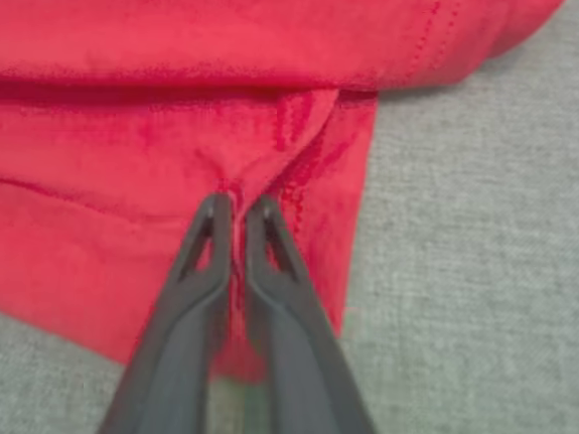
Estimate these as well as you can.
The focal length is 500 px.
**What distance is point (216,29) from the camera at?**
0.115 meters

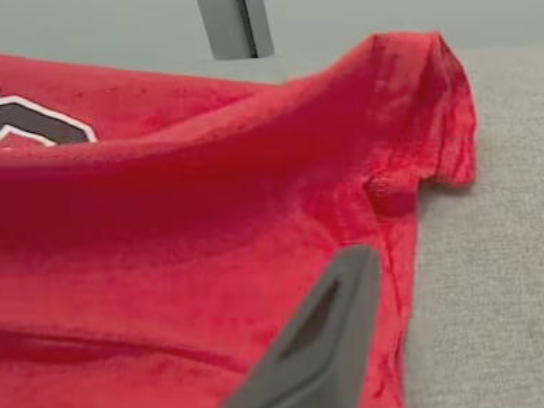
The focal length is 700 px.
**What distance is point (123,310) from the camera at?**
0.247 meters

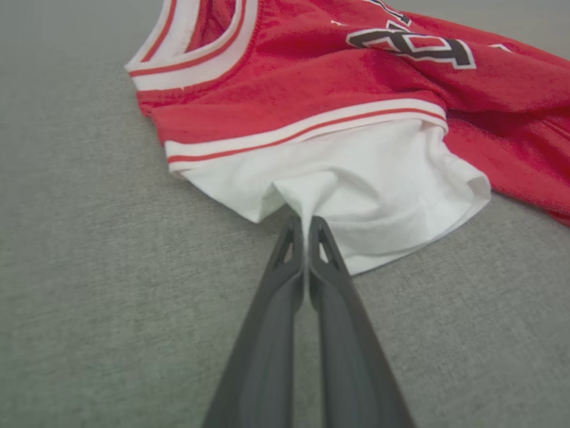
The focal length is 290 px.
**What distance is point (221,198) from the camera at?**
0.138 meters

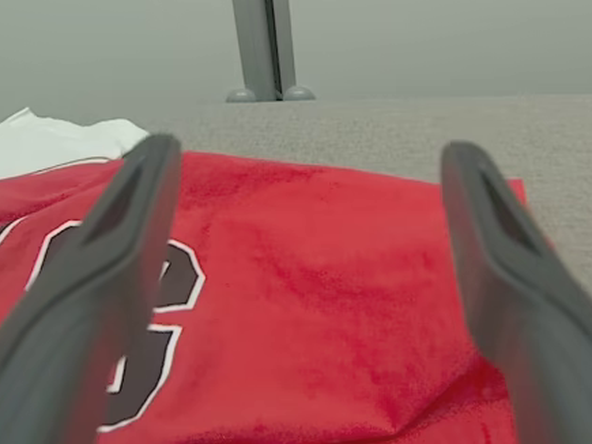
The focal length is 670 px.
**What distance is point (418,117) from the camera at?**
0.447 meters

